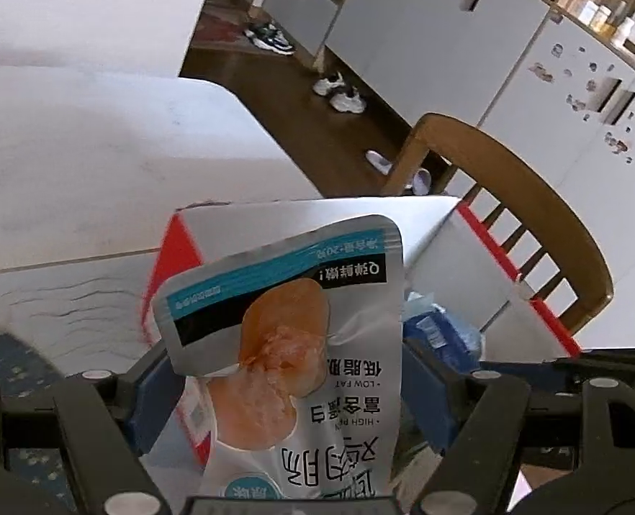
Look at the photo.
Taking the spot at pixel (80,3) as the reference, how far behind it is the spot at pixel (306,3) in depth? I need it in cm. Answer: 164.6 cm.
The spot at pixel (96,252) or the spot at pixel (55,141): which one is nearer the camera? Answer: I'd say the spot at pixel (96,252).
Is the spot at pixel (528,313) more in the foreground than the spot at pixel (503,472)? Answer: no
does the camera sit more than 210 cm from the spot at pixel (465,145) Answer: no
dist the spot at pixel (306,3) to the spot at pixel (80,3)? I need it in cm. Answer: About 189.3 cm.
